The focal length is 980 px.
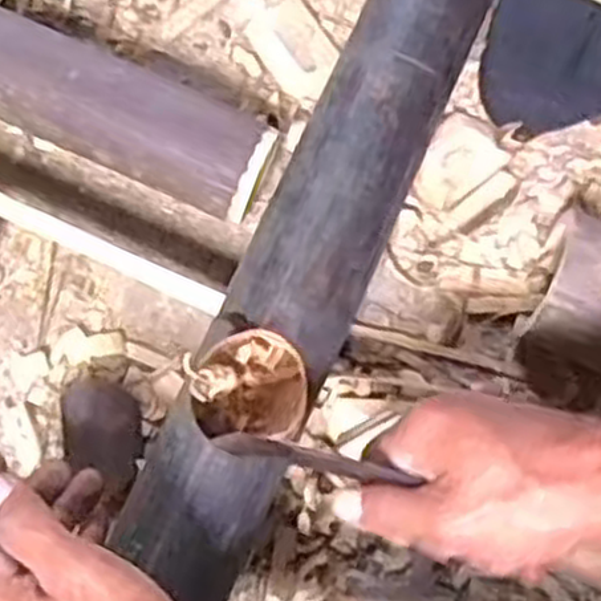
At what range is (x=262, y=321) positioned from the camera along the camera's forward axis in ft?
1.635

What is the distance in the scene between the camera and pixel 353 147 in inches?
20.46

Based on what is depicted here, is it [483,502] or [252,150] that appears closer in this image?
[483,502]

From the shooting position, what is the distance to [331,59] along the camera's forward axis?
23.57 inches

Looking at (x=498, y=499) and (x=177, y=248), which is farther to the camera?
(x=177, y=248)

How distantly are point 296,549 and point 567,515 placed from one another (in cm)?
17.6

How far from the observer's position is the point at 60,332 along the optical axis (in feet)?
1.847

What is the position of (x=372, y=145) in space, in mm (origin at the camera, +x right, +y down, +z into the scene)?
(38, -82, 522)

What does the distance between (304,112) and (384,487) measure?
248mm

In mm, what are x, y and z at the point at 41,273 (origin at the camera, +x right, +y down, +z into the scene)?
(-153, -16, 569)

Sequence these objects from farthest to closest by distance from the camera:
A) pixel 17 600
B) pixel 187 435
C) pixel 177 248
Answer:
1. pixel 177 248
2. pixel 187 435
3. pixel 17 600

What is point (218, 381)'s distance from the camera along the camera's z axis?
51.3cm

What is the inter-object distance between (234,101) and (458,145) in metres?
0.138

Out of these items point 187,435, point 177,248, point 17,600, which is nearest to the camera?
point 17,600

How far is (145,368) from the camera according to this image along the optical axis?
560 mm

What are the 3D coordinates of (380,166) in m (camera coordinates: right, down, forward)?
(0.042, -0.071, 0.520)

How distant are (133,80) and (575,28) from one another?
0.782 feet

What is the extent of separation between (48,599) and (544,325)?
29.8 centimetres

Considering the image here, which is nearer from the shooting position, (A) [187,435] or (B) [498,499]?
(B) [498,499]

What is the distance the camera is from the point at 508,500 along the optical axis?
1.353 ft

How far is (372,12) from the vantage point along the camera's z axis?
55.4cm

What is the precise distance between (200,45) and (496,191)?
20.2 centimetres

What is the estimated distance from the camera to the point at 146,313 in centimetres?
57.1
